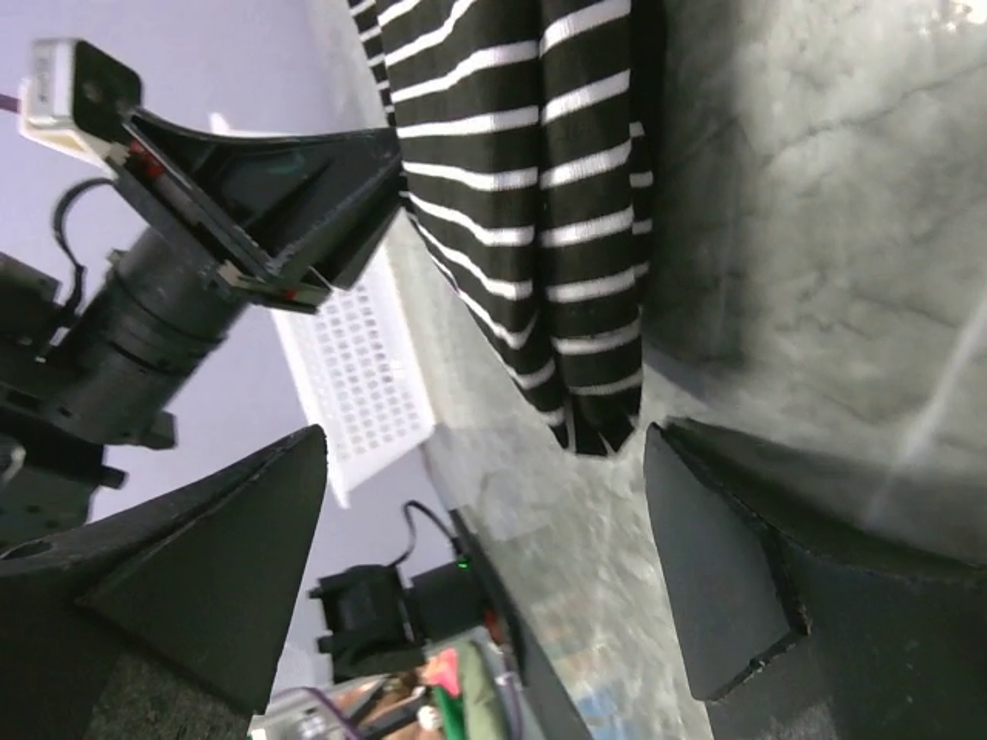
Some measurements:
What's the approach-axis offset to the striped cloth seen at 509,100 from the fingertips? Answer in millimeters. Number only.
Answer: 11
